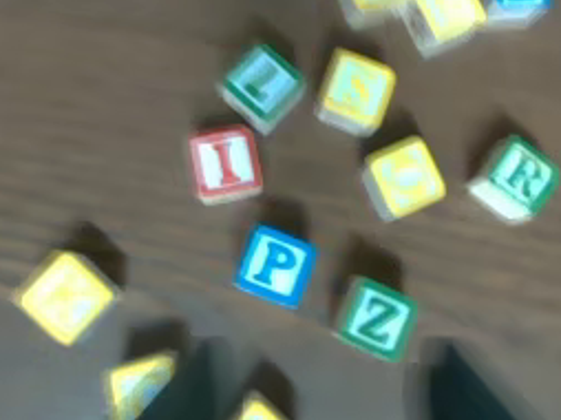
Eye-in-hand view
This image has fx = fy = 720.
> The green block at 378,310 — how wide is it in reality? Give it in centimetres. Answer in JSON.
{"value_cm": 3.4}
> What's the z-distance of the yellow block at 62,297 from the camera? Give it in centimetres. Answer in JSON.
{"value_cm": 31.9}
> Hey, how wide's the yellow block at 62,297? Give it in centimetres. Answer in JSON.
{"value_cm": 3.3}
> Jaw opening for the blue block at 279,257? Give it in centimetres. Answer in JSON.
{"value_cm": 3.2}
